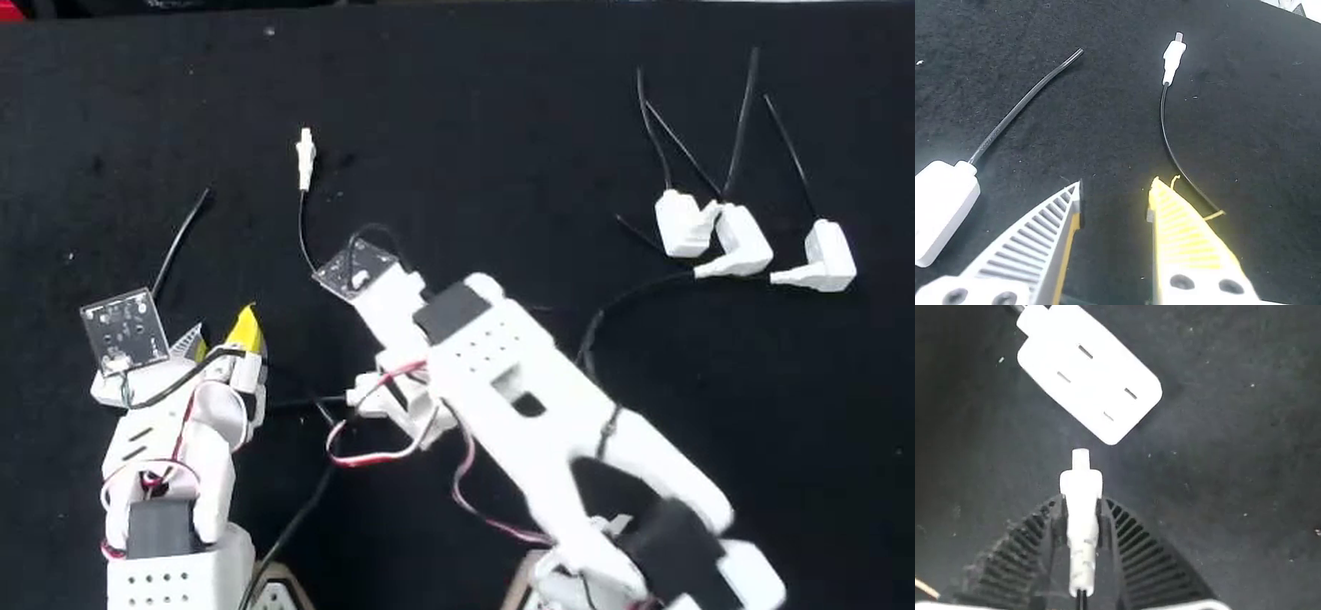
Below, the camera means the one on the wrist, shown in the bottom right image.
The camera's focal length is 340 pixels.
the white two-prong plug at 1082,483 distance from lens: 13 centimetres
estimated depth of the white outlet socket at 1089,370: 13 centimetres
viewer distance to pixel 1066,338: 13 centimetres
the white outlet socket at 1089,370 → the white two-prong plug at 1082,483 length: 4 centimetres
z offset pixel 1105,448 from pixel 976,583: 7 centimetres
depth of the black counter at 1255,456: 16 centimetres
